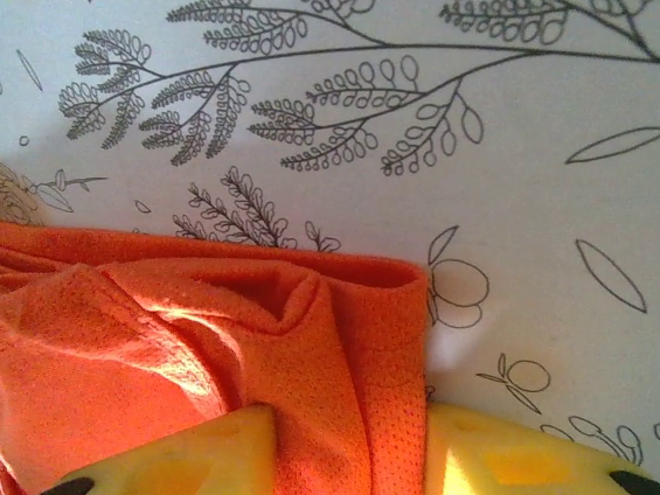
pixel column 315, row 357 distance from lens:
81 mm.
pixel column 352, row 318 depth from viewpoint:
80 mm.
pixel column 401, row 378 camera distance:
81 mm.
